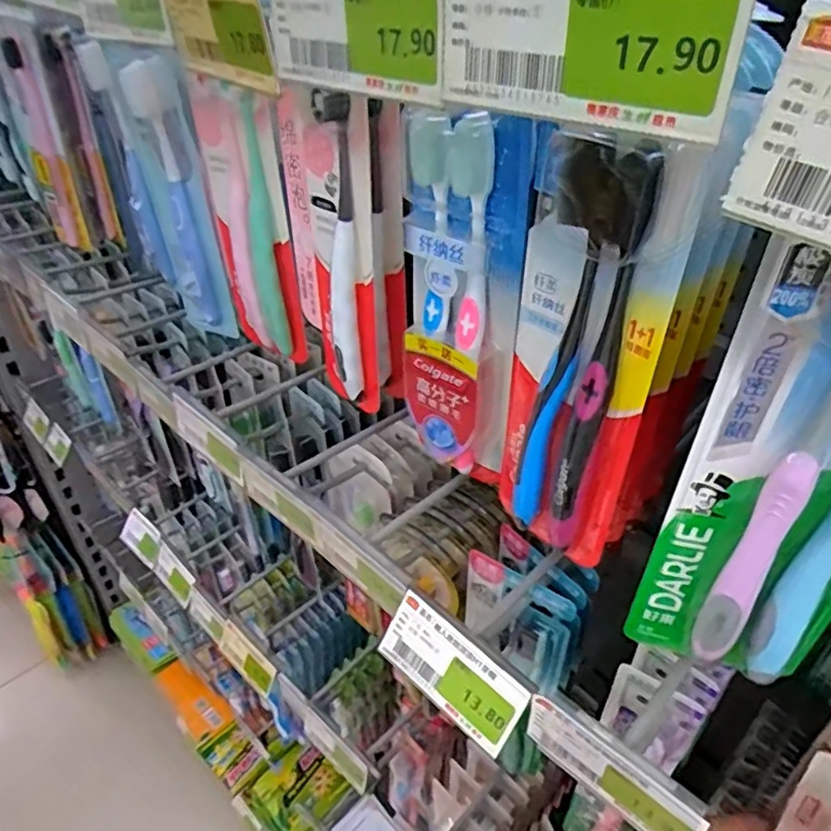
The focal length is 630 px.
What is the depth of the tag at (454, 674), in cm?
31.8
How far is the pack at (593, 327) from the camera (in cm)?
25.1
